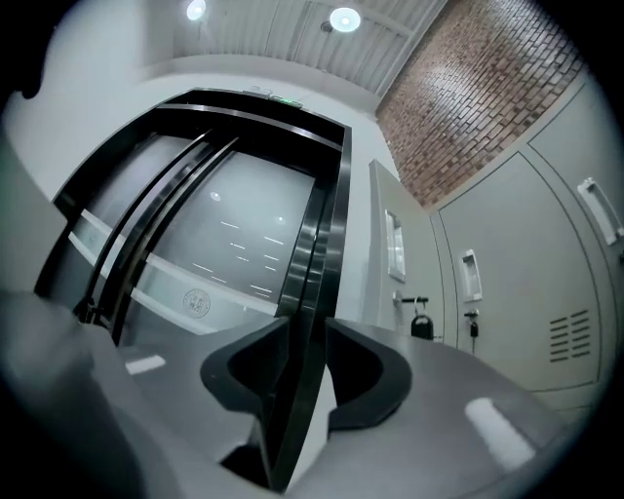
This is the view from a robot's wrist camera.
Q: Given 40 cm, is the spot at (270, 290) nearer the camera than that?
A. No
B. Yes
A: A. No
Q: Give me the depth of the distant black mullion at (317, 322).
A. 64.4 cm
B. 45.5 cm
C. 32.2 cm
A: B. 45.5 cm
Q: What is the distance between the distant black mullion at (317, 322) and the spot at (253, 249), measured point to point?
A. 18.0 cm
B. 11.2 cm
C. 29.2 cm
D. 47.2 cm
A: D. 47.2 cm
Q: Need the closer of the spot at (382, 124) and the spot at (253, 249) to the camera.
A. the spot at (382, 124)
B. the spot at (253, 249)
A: B. the spot at (253, 249)
